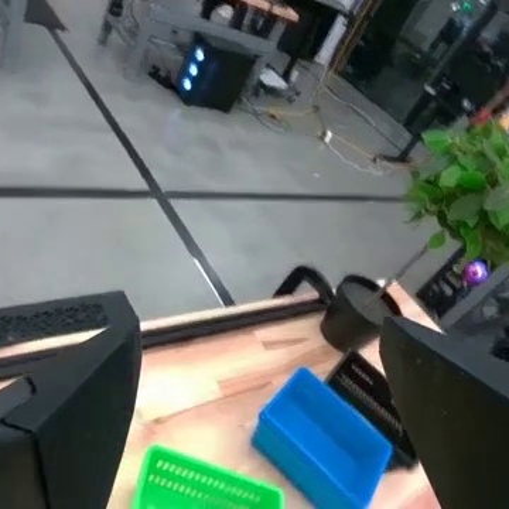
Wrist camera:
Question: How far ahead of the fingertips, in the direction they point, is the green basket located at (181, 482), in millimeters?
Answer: approximately 262 mm

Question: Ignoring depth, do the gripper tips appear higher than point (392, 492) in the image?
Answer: yes

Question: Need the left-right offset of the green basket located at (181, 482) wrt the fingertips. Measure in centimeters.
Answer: 5 cm to the left

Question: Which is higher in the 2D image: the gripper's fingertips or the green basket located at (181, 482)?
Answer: the gripper's fingertips

